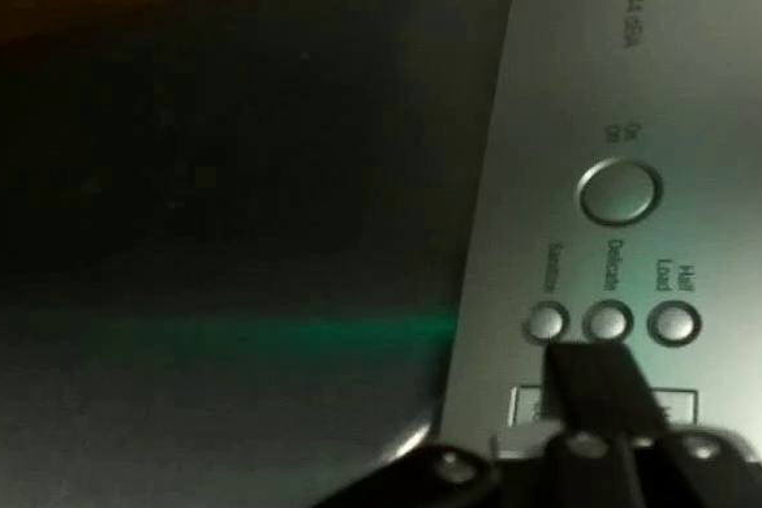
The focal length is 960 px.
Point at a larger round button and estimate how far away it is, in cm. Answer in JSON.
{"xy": [620, 183], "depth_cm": 27.2}
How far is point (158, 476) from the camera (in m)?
0.307
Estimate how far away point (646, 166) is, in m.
0.272
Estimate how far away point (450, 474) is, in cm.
11.8
